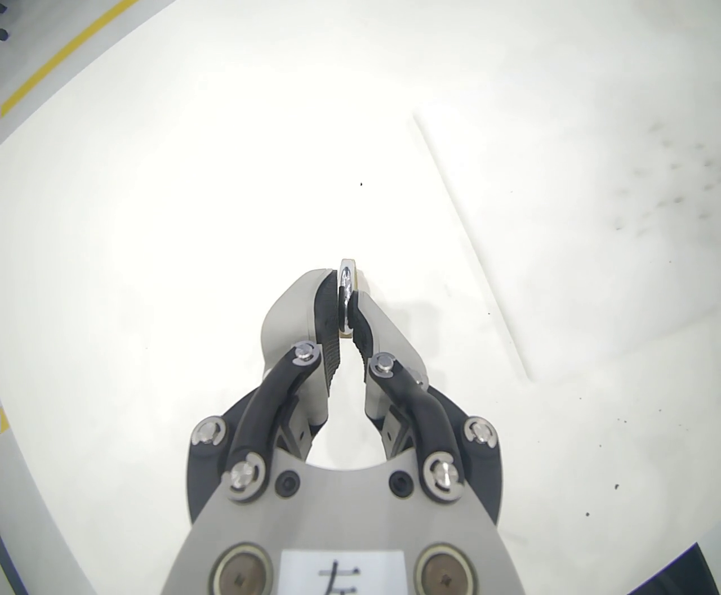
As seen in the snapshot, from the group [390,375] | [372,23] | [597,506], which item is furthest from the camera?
[372,23]

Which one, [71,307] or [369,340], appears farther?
[71,307]

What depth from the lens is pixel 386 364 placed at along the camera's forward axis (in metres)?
0.087

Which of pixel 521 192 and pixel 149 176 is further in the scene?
pixel 149 176

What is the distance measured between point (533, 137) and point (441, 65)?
0.269ft

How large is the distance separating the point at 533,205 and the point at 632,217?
70 millimetres

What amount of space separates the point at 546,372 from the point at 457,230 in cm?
10.9

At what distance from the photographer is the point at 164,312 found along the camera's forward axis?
0.629 ft

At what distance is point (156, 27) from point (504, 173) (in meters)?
0.308

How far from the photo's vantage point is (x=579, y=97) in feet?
0.571

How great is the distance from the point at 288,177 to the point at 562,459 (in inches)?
10.50

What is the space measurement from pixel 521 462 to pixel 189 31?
0.410 m

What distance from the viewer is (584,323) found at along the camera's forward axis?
0.170m

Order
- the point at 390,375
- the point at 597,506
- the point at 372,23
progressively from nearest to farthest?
1. the point at 390,375
2. the point at 597,506
3. the point at 372,23

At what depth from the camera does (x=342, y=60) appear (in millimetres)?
189

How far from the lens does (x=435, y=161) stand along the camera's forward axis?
18.1 cm

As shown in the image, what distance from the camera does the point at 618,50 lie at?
0.173 metres

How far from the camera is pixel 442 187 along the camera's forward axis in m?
0.179

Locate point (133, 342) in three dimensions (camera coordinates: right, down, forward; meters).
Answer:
(-0.160, 0.032, 0.193)

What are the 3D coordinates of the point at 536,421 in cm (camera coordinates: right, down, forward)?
(12.2, 8.0, 17.1)

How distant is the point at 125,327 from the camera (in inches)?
7.63

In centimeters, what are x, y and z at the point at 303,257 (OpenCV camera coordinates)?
(-3.2, -2.9, 18.5)

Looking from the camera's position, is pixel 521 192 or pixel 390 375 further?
pixel 521 192
